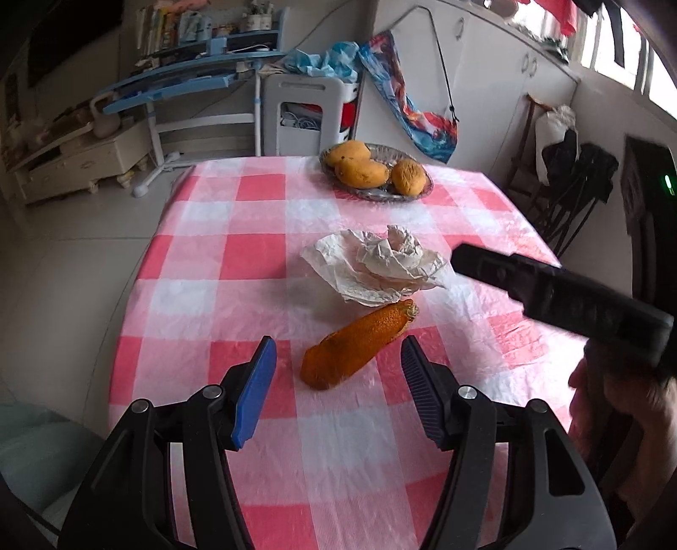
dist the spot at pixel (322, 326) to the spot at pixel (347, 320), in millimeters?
It's about 19 mm.
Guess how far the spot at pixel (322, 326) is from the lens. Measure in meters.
Approximately 0.183 m.
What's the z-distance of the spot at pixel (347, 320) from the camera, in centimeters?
I'd say 18.8 cm.
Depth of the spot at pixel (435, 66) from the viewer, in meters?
Depth: 0.788 m.
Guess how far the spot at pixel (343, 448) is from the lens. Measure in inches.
5.0 in or so.
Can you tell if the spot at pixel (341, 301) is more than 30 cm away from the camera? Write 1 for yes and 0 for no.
0
